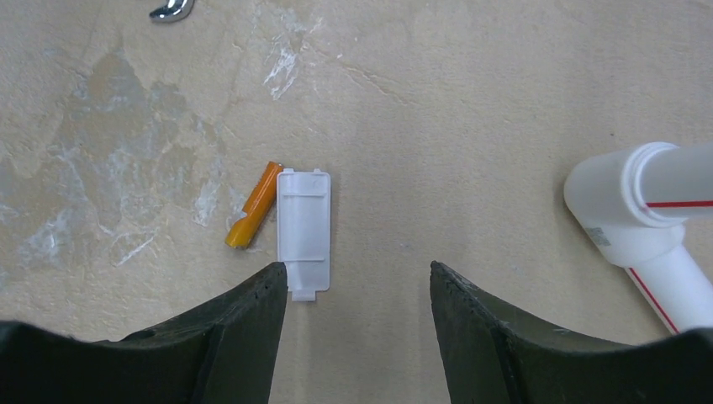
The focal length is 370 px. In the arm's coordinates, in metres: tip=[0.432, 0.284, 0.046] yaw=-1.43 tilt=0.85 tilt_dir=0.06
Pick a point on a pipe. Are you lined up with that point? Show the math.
Pipe: pixel (612, 185)
Going straight down, the gripper lands at: (353, 263)
Gap right in the picture ≈ 0.100 m
Gap up in the picture ≈ 0.034 m
Picture right, in the arm's axes = (cos(yaw), sin(yaw)) = (cos(-1.43), sin(-1.43)) = (0.140, -0.990)
Picture up, in the arm's axes = (-sin(yaw), cos(yaw)) = (0.990, 0.140)
Move = gap right × picture right + gap up × picture up = 0.100 × (0.140, -0.990) + 0.034 × (0.990, 0.140) = (0.048, -0.094) m
New position = tip + move = (0.432, 0.284) + (0.048, -0.094) = (0.480, 0.190) m
Distance to move = √(0.048² + (-0.094)²) = 0.106 m
Lined up (within 0.02 m)? 0.106 ≥ 0.02, so no
